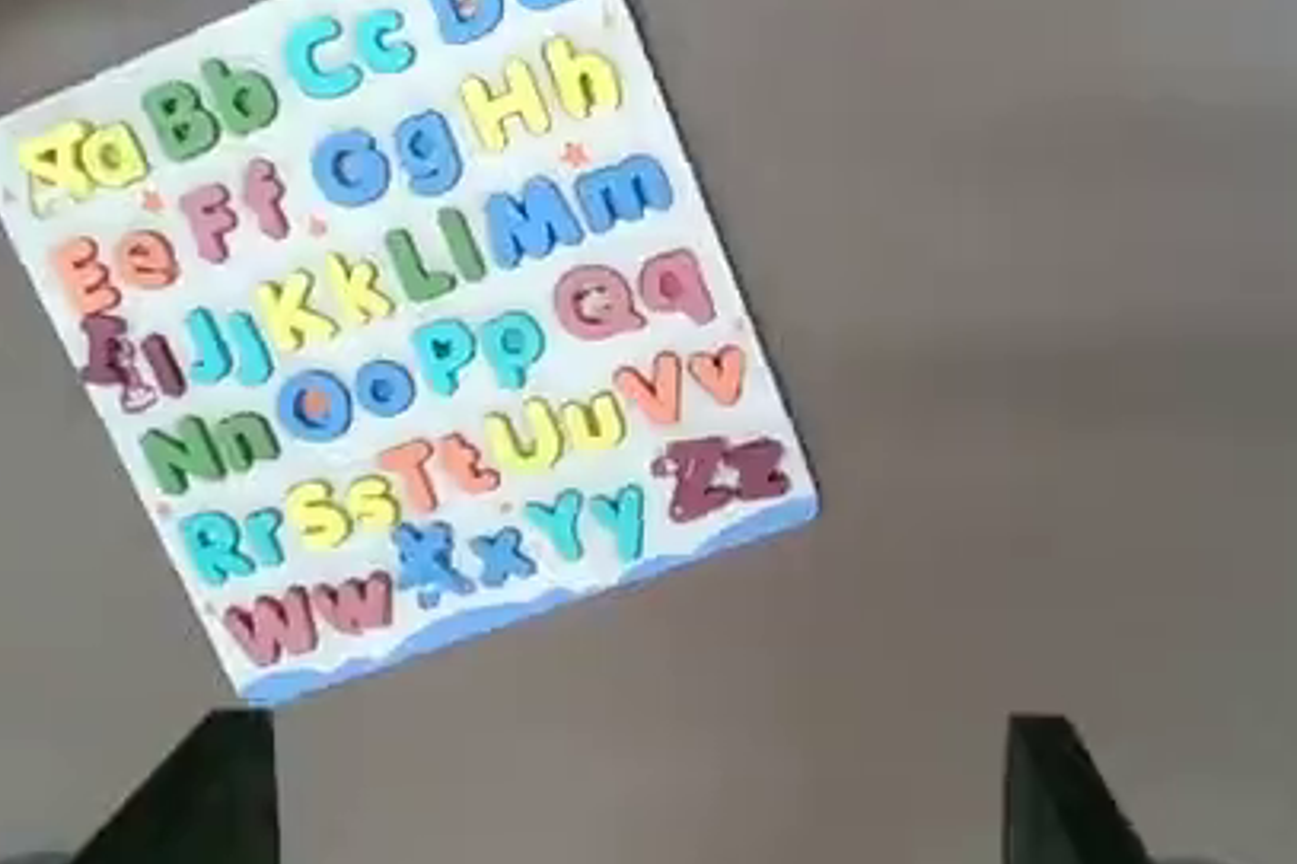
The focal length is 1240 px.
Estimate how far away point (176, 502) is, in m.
0.583
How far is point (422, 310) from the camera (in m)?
0.555
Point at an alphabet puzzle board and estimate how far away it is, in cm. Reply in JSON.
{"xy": [390, 285], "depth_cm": 55.3}
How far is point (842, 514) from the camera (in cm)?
57.0
